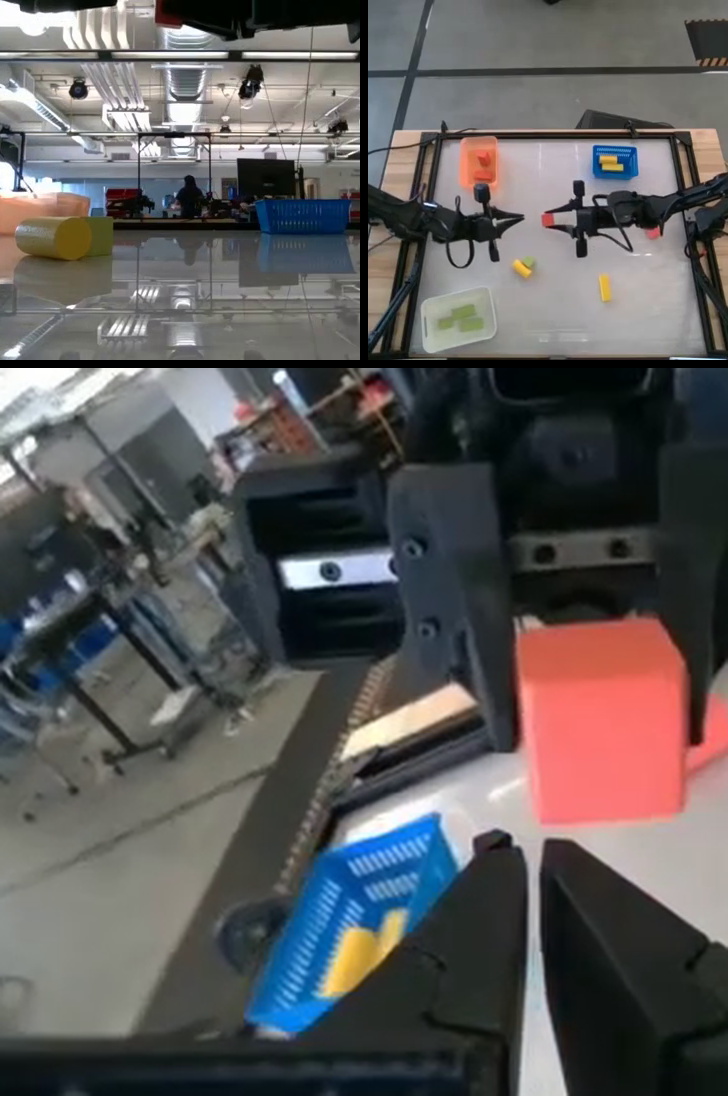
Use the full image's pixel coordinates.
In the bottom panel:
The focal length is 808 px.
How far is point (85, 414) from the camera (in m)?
4.63
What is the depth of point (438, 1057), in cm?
3.5
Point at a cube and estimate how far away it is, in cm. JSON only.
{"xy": [600, 721], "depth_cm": 14.6}
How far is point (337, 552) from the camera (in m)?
0.23
